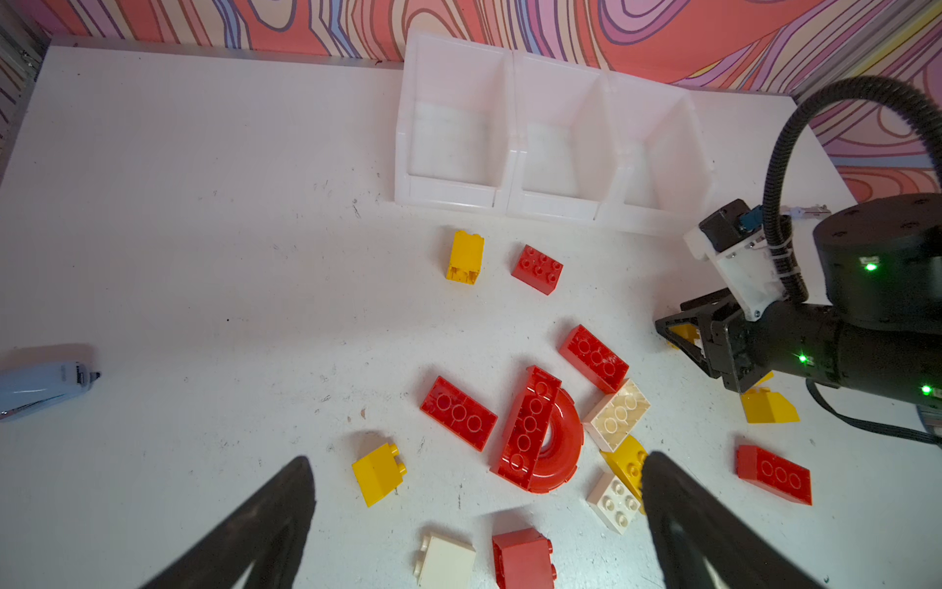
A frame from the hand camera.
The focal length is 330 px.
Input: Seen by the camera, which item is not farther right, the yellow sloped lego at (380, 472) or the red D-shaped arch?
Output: the yellow sloped lego
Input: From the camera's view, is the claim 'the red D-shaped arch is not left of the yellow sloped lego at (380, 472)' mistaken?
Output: no
